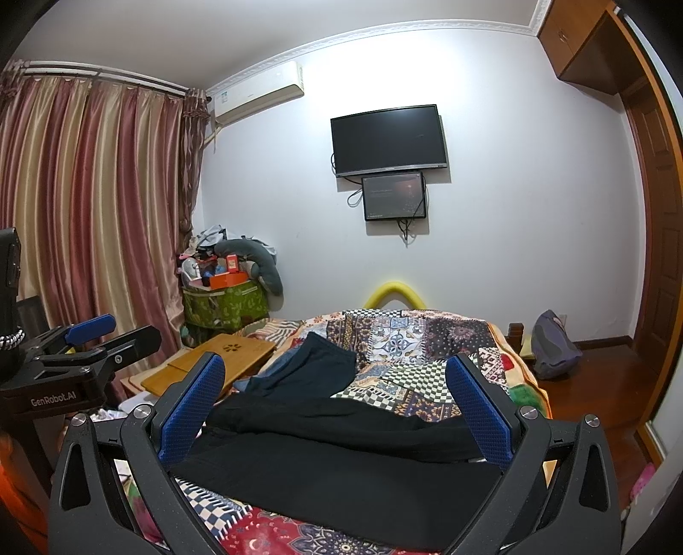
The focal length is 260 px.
The photo places the pants at column 341, row 465 at a depth of 34cm.
The photo places the bed at column 427, row 341 at a depth of 84cm.
The photo places pixel column 397, row 389 at a depth of 59cm.
The photo places pixel column 454, row 305 at a depth of 165cm.
The photo places pixel column 460, row 226 at a depth of 152cm.
